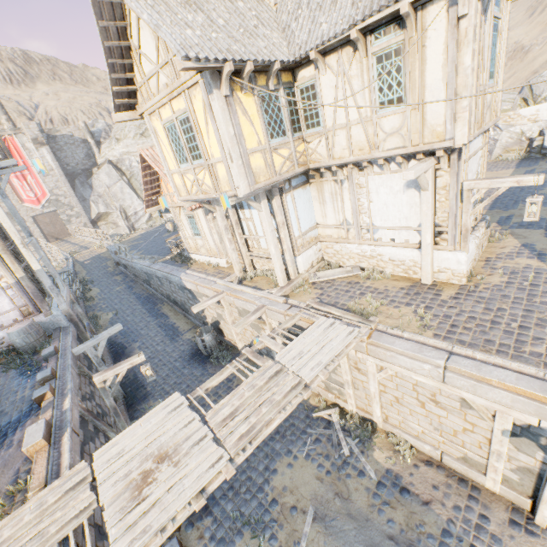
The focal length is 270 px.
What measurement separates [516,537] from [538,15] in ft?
351

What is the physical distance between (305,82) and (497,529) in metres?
12.0

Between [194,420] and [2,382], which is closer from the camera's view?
[194,420]

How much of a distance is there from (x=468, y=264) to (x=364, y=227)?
3328 millimetres

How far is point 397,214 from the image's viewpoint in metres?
8.77

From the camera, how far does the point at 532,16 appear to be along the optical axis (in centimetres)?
6769

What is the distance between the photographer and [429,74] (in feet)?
20.3

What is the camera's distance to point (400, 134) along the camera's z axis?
281 inches

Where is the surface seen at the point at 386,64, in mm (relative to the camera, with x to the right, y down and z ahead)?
(2748, -5071, 6637)

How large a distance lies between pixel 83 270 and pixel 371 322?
81.5ft

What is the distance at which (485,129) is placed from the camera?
7.26 meters

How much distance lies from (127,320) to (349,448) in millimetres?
14500

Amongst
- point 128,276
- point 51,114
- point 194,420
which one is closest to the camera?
point 194,420

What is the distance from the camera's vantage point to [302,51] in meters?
7.40

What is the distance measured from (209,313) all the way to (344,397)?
7.60 meters

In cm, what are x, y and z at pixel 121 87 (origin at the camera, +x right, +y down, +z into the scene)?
(-470, -576, 847)

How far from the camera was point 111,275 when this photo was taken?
22.1 metres

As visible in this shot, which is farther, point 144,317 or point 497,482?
point 144,317

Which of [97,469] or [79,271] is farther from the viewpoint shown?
[79,271]

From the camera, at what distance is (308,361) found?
6.66 metres

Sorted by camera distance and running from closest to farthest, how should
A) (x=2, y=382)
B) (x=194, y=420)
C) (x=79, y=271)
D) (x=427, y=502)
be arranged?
(x=194, y=420)
(x=427, y=502)
(x=2, y=382)
(x=79, y=271)

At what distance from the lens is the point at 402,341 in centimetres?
663

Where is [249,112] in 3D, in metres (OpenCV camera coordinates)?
(-0.64, -4.40, 7.47)
